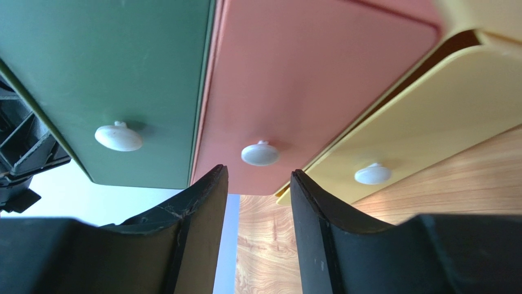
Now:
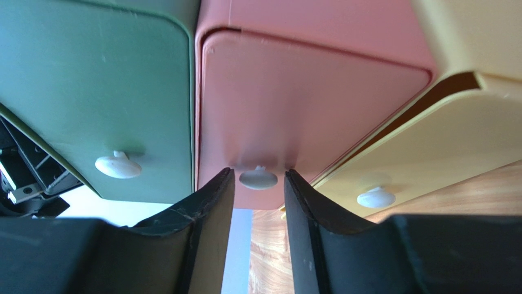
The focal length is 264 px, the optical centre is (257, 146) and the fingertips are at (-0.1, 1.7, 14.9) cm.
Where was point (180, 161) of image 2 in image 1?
[183, 134]
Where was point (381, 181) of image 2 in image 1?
[379, 154]
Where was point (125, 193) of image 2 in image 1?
[119, 175]
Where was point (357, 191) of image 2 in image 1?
[355, 168]
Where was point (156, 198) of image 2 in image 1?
[152, 182]
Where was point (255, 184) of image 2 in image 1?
[256, 160]
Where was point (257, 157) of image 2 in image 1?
[261, 131]
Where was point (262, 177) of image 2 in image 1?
[264, 152]
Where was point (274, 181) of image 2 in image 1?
[276, 156]
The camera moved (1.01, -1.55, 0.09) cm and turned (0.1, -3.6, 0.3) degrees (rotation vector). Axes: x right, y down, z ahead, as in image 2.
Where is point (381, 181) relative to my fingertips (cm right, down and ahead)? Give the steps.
In image 1: (379, 154)
Lens distortion: small
With the camera's turn undone = (379, 154) rotated by (-0.1, 3.6, -0.3) degrees = (400, 154)
Shift in y = 154 - 181 = -27 px
Pixels from centre = 154 - 146 = 8 px
Depth = (focal length · move down - pixels from centre · move ahead) / shift = (264 · (-1.55) - 8 · 0.09) / (-27) = (-409.2 - 0.72) / (-27) = -409.92 / (-27) = 15.2 cm
Right of the camera = (x - centre x) · depth / focal length = (381 - 257) · 15.2 / 264 = 7.1 cm
Down from the camera = (y - centre y) · depth / focal length = (181 - 146) · 15.2 / 264 = 2.0 cm
Offset = (right, down, depth) - fingertips = (7.1, 2.0, 15.2) - (-0.1, 1.7, 14.9) = (7.2, 0.3, 0.3) cm
Is that point where the fingertips would close? no
